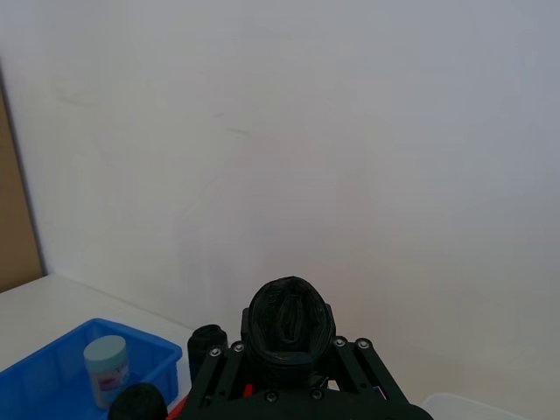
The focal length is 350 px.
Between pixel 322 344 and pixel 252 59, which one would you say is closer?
pixel 322 344

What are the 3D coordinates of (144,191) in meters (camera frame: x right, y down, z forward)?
(-0.220, -0.032, 0.564)

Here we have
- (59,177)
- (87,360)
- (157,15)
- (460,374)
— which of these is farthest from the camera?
(59,177)

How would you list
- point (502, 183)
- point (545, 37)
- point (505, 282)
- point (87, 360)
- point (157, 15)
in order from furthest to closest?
1. point (157, 15)
2. point (87, 360)
3. point (505, 282)
4. point (502, 183)
5. point (545, 37)

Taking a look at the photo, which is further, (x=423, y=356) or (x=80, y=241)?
(x=80, y=241)

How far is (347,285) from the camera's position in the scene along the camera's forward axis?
1.401 ft

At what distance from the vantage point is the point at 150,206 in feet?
1.858

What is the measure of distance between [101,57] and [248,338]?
55.8cm

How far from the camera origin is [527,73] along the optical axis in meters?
0.288

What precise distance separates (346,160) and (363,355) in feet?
0.920

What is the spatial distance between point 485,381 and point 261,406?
1.235 feet

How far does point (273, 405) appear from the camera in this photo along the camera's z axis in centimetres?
10.8

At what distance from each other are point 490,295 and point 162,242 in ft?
1.545

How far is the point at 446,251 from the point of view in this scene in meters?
0.359

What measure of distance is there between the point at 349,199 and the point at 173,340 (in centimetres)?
39.0

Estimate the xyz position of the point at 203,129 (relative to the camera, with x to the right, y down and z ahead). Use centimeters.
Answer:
(-10.4, -11.1, 47.4)

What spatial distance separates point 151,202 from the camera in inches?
22.17

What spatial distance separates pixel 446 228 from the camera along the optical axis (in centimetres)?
35.3

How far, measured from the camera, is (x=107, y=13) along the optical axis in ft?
1.645

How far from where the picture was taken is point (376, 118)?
35.9 cm

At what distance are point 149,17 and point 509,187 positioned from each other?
484 mm

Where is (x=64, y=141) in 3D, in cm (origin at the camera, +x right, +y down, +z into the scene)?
(-40.1, -12.9, 64.0)

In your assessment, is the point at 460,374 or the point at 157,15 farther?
the point at 157,15
